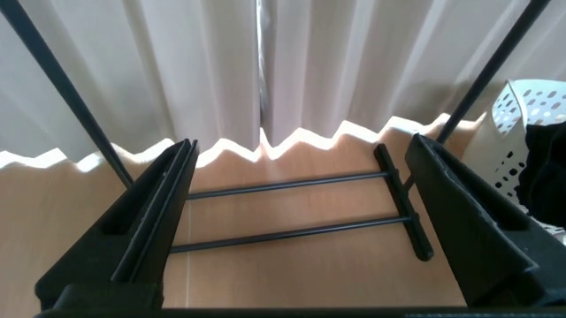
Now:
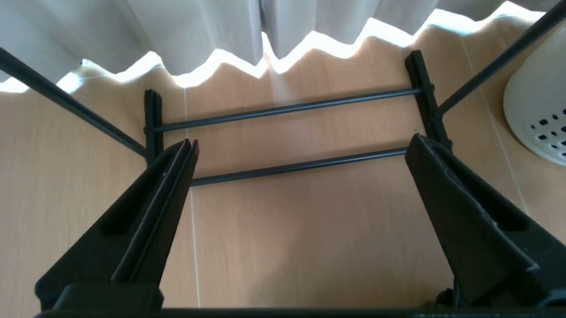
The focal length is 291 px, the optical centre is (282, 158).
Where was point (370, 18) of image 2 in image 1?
[344, 121]
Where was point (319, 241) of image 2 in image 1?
[309, 305]
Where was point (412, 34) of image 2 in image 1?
[377, 132]
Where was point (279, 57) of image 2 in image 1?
[272, 146]
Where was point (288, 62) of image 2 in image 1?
[280, 150]
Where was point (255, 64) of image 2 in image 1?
[252, 150]
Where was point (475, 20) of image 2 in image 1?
[423, 125]
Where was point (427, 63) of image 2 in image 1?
[391, 153]
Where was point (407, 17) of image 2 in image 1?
[372, 120]
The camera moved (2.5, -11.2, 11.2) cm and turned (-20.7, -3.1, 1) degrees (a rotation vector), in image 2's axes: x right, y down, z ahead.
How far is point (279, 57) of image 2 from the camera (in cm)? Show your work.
Match in image 1: (272, 146)
Lens distortion: small
With the camera's turn undone = (272, 146) rotated by (20.7, 3.1, -1) degrees = (287, 34)
Parallax in y = 34 - 57 = -23 px
Pixels from centre = 34 - 158 = -124 px
Depth = (focal length · move down - pixels from centre · move ahead) / parallax = (291 · (-11.2) - (-124) · 11.2) / (-23) = (-3259.2 - (-1388.8)) / (-23) = -1870.4 / (-23) = 81.3 cm
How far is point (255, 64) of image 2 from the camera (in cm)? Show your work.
Match in image 1: (252, 150)
Lens distortion: small
With the camera's turn undone = (252, 150) rotated by (20.7, 3.1, -1) degrees = (265, 40)
Parallax in y = 40 - 64 = -24 px
Pixels from centre = 40 - 158 = -118 px
Depth = (focal length · move down - pixels from centre · move ahead) / parallax = (291 · (-11.2) - (-118) · 11.2) / (-24) = (-3259.2 - (-1321.6)) / (-24) = -1937.6 / (-24) = 80.7 cm
